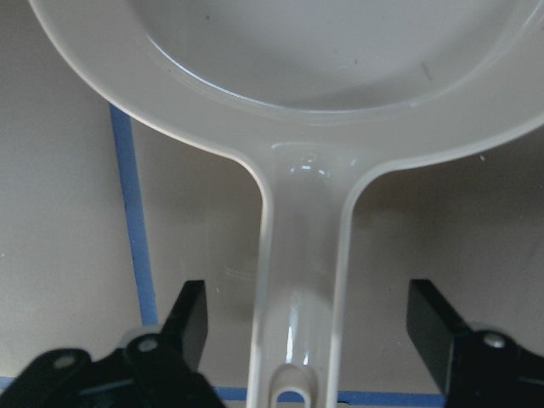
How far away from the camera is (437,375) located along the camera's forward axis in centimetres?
11.9

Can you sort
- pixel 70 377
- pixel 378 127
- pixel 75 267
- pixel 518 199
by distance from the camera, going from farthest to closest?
pixel 75 267 > pixel 518 199 > pixel 378 127 > pixel 70 377

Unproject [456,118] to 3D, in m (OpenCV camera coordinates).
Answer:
(0.068, -0.032, 0.153)

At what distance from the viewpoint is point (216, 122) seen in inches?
6.42

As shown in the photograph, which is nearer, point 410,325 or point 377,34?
point 410,325

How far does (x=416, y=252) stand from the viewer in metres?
0.21

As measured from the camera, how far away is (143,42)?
6.76 inches

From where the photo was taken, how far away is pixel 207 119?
163mm

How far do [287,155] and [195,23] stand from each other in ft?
0.24

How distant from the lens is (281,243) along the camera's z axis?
6.10 inches

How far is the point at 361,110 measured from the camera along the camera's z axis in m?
0.18

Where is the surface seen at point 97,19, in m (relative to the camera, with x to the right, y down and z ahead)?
(-0.073, -0.074, 0.159)

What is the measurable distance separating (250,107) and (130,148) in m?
0.07

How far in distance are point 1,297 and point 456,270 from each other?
0.842 ft

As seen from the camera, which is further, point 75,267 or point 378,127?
point 75,267

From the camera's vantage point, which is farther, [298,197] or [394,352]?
[394,352]

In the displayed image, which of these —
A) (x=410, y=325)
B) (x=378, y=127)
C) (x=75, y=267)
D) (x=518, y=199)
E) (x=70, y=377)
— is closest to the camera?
(x=70, y=377)

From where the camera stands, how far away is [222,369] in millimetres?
236

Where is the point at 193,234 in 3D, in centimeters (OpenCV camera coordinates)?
(-4.5, 1.7, 21.1)

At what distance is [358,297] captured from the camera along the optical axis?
0.712ft

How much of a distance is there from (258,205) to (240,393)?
12.0 cm

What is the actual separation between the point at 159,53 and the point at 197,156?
5.0cm

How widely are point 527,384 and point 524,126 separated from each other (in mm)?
84
